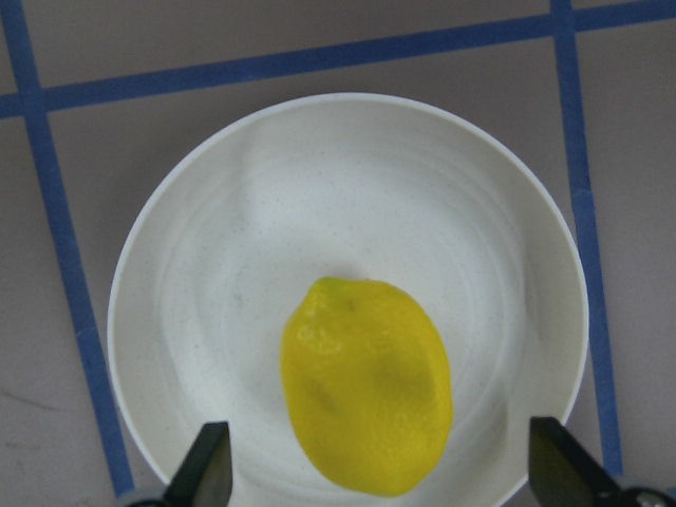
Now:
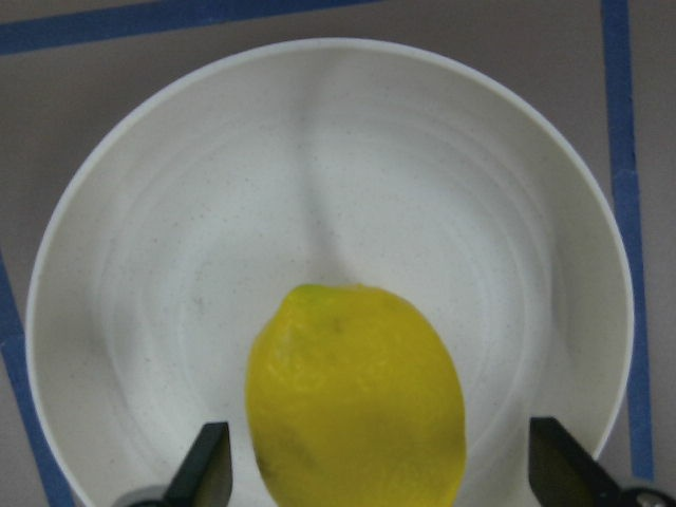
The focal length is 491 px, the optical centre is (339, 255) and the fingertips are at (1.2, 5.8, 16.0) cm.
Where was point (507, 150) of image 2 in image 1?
[483, 176]
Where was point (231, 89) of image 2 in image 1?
[268, 131]
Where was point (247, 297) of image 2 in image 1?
[277, 294]
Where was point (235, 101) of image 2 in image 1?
[270, 140]
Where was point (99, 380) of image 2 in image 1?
[158, 362]
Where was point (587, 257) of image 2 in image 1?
[550, 259]
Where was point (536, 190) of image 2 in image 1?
[507, 207]
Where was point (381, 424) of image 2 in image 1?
[385, 376]
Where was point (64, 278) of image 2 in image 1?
[136, 277]
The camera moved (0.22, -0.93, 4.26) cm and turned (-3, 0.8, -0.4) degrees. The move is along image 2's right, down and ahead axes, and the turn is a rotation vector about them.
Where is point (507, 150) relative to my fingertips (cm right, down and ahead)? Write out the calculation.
Same point in image 1: (483, 176)
Lens distortion: small
Without the rotation = (483, 176) rotated by (3, -0.8, 0.4) degrees = (478, 151)
Parallax in x = 478 − 507 = -29 px
Pixels from centre = 478 − 339 = 139 px
Depth = (focal length × move right − pixels from centre × move ahead) / parallax = (491 × 0.22 − 139 × 4.26) / (-29) = (108.02 − 592.14) / (-29) = -484.12 / (-29) = 16.7 cm
Right of the camera = (x − centre x) × depth / focal length = (507 − 339) × 16.7 / 491 = 5.7 cm
Down from the camera = (y − centre y) × depth / focal length = (150 − 255) × 16.7 / 491 = -3.6 cm
From the fingertips = (right, down, depth) − fingertips = (5.7, -3.6, 16.7) − (1.2, 5.8, 16.0) = (4.5, -9.4, 0.7) cm
If I closed now, would that point be between the fingertips? no
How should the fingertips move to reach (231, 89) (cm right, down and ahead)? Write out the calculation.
Same point in image 1: (268, 131)
Lens distortion: small
Without the rotation = (268, 131) rotated by (3, -0.8, 0.4) degrees = (261, 102)
Parallax in x = 261 − 231 = 30 px
Pixels from centre = 261 − 339 = -78 px
Depth = (focal length × move right − pixels from centre × move ahead) / parallax = (491 × 0.22 − (-78) × 4.26) / 30 = (108.02 − (-332.28)) / 30 = 440.3 / 30 = 14.7 cm
Right of the camera = (x − centre x) × depth / focal length = (231 − 339) × 14.7 / 491 = -3.2 cm
Down from the camera = (y − centre y) × depth / focal length = (89 − 255) × 14.7 / 491 = -5.0 cm
From the fingertips = (right, down, depth) − fingertips = (-3.2, -5.0, 14.7) − (1.2, 5.8, 16.0) = (-4.4, -10.8, -1.3) cm
If I closed now, would that point be between the fingertips? no
